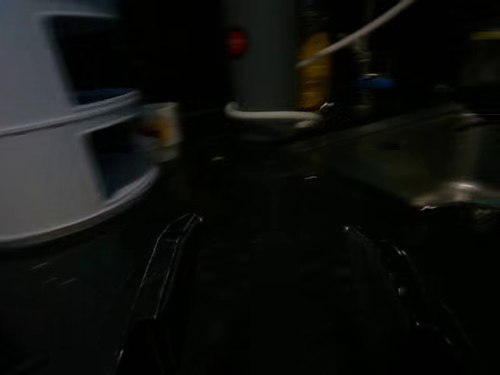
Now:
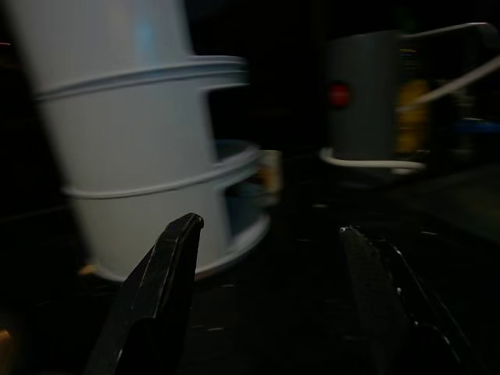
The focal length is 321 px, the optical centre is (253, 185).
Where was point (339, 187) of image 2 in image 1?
[242, 141]
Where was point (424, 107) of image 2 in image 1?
[326, 61]
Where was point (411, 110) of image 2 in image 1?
[313, 63]
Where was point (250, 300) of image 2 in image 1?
[116, 250]
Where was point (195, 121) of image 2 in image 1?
[40, 53]
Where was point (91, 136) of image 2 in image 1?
out of view
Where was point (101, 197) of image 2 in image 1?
out of view
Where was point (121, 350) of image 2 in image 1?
on the gripper
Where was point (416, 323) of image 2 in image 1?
on the gripper
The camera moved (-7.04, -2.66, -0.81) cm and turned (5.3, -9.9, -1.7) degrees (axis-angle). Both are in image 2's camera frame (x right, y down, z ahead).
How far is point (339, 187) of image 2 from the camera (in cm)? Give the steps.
In image 1: (242, 141)
Lens distortion: small
Without the rotation = (242, 141) rotated by (-5.3, 9.9, 1.7) degrees = (299, 171)
Disparity in x = 299 - 339 = -40 px
Pixels from centre = 299 - 253 = 46 px
Depth = (focal length · move right - pixels from centre · move ahead) / disparity = (321 · (-7.04) - 46 · (-0.81)) / (-40) = (-2259.84 - (-37.26)) / (-40) = -2222.58 / (-40) = 55.6 cm
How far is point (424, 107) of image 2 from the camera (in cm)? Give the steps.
In image 1: (326, 61)
Lens distortion: small
Without the rotation = (326, 61) rotated by (-5.3, 9.9, 1.7) degrees = (387, 91)
Disparity in x = 387 - 424 = -37 px
Pixels from centre = 387 - 253 = 134 px
Depth = (focal length · move right - pixels from centre · move ahead) / disparity = (321 · (-7.04) - 134 · (-0.81)) / (-37) = (-2259.84 - (-108.54)) / (-37) = -2151.3 / (-37) = 58.1 cm
